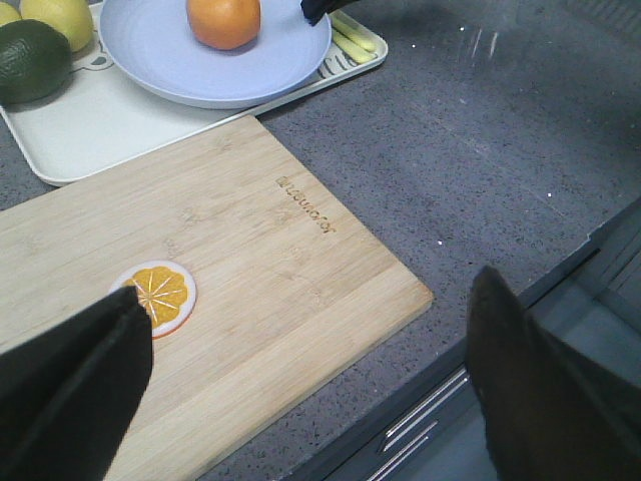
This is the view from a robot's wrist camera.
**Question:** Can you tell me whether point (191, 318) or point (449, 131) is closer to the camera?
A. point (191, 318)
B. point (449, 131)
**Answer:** A

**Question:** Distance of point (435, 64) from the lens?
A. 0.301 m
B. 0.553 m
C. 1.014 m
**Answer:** B

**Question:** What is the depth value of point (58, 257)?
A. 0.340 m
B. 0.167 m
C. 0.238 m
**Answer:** A

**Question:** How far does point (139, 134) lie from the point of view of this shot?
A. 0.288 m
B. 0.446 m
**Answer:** B

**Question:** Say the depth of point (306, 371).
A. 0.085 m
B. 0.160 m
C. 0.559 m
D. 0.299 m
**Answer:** D

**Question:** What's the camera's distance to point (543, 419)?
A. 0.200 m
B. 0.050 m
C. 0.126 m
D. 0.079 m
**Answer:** D

